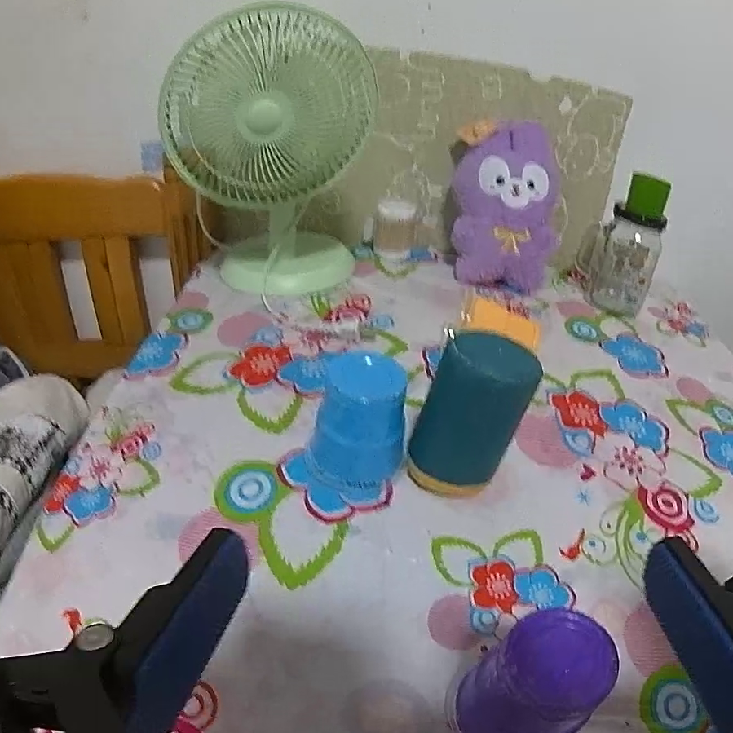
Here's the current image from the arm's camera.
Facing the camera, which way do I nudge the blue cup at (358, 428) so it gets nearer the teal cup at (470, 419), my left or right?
left
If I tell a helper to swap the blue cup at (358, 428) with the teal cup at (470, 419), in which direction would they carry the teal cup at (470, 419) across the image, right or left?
left
